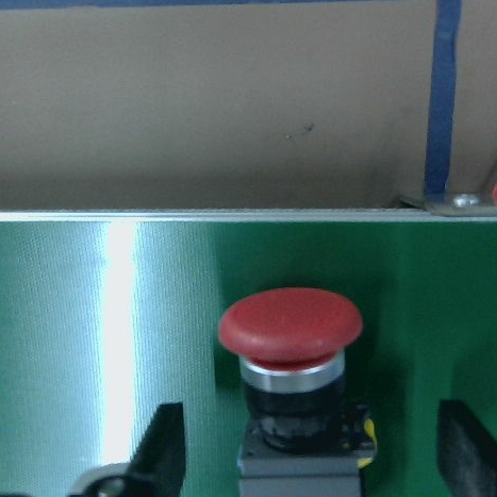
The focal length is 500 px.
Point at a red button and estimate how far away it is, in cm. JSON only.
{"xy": [285, 327], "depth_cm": 13.7}
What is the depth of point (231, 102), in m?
0.218
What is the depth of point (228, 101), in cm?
21.8
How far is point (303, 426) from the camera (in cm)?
13.8
